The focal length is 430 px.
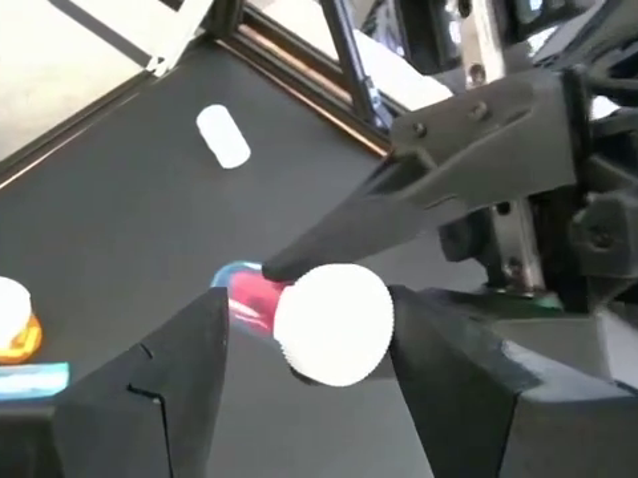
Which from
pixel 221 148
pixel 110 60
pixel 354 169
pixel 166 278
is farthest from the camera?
pixel 110 60

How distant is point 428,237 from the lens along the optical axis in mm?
496

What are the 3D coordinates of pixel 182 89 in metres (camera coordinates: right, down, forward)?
(-0.159, -0.174, 0.489)

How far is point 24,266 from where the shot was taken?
0.333 metres

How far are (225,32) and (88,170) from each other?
0.883 ft

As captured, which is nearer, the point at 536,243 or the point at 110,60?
the point at 536,243

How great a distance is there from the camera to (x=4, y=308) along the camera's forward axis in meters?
0.258

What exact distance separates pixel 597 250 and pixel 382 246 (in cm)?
6.1

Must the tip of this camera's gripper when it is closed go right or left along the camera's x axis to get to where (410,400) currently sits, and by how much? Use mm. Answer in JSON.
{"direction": "right", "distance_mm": 20}

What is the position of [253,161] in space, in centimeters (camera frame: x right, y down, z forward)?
(-7.3, -8.5, 47.0)

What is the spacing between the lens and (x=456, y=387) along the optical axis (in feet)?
0.249

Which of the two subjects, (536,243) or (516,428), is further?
(536,243)

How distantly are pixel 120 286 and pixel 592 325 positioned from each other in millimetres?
338

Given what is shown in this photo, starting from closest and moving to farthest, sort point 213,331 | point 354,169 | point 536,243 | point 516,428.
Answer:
point 516,428 → point 213,331 → point 536,243 → point 354,169

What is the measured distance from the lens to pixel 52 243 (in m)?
0.350

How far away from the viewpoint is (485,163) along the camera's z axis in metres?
0.111

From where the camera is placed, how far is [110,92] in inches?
17.84

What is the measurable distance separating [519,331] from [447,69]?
9.0 centimetres

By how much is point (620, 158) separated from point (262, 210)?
35.0cm

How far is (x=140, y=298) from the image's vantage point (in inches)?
13.97

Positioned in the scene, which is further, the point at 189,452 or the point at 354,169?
the point at 354,169

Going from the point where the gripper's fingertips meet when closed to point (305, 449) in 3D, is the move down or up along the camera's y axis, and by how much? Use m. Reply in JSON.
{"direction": "down", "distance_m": 0.149}

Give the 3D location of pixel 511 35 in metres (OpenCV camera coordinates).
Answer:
(0.056, -0.060, 0.132)

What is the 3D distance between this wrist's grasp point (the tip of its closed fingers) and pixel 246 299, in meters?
0.027

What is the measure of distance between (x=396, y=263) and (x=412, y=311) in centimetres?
37.5

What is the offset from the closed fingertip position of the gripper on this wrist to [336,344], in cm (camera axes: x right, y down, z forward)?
(0.4, 0.5, -1.5)

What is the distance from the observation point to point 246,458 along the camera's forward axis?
0.324 metres
